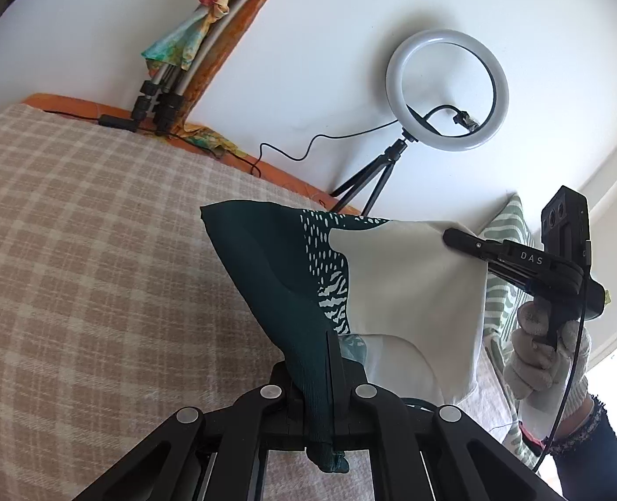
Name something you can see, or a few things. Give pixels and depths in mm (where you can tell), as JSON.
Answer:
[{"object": "striped pillow", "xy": [511, 222], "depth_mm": 733}, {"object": "cloth", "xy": [393, 284]}, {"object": "ring light", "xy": [448, 91]}, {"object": "plaid bed", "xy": [94, 262], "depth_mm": 170}]

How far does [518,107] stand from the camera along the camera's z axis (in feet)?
1.56

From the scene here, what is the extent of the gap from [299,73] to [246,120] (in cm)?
12.4

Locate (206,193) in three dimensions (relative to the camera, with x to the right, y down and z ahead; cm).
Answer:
(-13.1, -7.5, 32.7)

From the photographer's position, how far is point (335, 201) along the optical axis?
598 mm

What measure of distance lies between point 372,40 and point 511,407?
967 mm

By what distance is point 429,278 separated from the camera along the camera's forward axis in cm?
21.3

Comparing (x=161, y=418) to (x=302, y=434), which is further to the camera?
(x=161, y=418)

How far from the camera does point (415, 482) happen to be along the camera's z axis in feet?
0.12

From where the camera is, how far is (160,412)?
134mm

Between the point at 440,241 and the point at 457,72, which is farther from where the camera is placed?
the point at 457,72

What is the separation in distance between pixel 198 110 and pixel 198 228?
256mm

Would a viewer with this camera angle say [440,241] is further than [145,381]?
Yes

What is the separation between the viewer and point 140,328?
165 mm

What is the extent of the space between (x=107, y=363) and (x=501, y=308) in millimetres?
948

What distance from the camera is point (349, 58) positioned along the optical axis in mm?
378

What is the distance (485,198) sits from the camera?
731 mm

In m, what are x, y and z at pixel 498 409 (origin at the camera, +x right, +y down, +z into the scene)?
(0.466, 0.383, 0.454)
